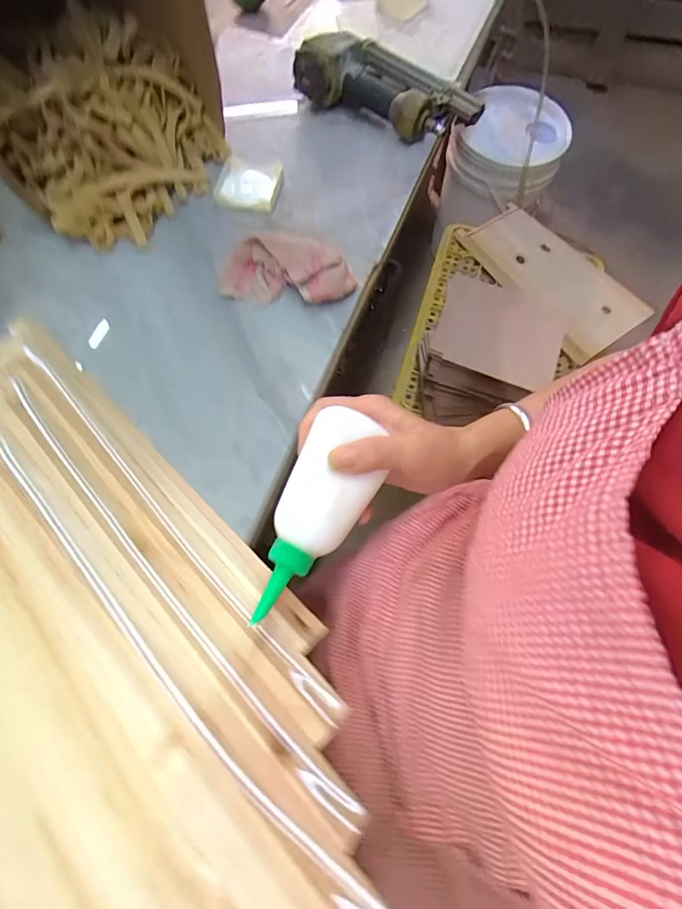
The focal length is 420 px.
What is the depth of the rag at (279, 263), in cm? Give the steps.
Endpoints: (219, 279), (357, 281)
True size ≈ 15.4 cm
Size in pixels = √((357 - 219)² + (281 - 279)²) = 138 px
Distance from the camera = focal length × true size / size in pixels = 420 × 15.4 / 138 = 46.9 cm
